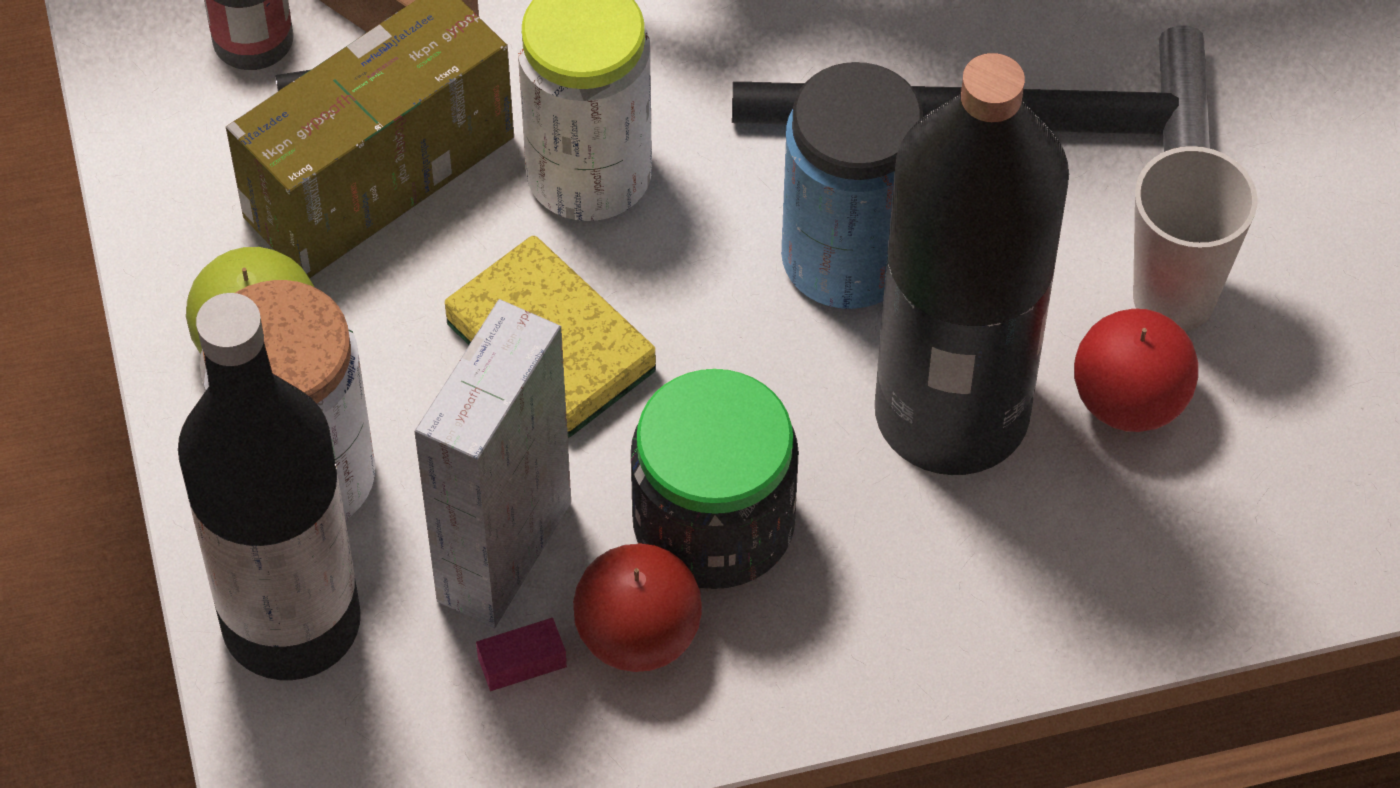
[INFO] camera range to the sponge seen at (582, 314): 6.5 feet
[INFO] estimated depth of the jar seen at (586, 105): 6.3 feet
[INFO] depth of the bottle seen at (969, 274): 5.8 feet
